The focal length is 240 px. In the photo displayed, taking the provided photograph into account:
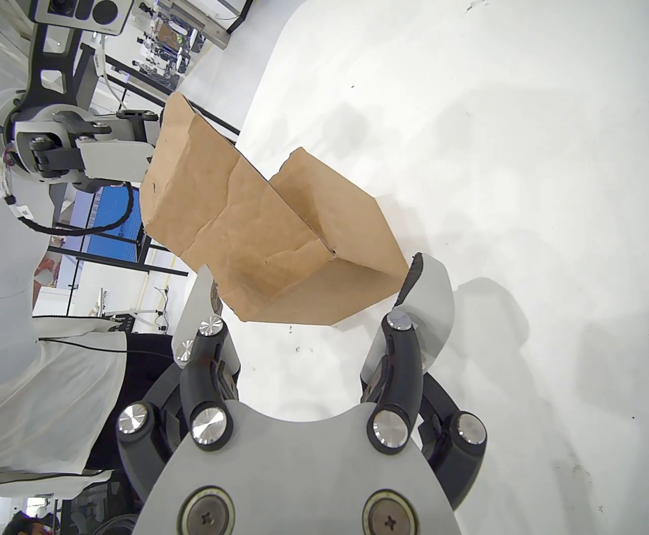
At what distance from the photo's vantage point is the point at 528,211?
118 millimetres

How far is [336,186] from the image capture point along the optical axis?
0.148 metres

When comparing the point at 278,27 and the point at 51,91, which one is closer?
the point at 51,91

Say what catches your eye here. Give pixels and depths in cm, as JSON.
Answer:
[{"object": "counter", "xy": [508, 151], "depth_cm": 13.0}, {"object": "carton", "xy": [283, 239], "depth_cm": 12.0}]

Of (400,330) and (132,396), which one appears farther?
(132,396)

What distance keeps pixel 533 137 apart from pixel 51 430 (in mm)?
814

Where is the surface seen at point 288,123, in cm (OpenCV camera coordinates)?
(-3.2, -18.6, 33.1)

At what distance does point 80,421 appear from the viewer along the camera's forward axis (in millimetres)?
480

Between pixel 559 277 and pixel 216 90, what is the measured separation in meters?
3.708

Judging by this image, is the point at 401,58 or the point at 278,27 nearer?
the point at 401,58

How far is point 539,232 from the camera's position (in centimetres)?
11.3

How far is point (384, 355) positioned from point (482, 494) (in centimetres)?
10.6

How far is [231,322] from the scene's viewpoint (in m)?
0.333

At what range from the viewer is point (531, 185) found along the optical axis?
11.9 cm

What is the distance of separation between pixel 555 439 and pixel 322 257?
129mm

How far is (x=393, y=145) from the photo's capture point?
19.3 cm

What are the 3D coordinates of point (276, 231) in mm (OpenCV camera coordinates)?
(-18, -13, 121)

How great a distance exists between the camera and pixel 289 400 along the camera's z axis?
21.8 centimetres
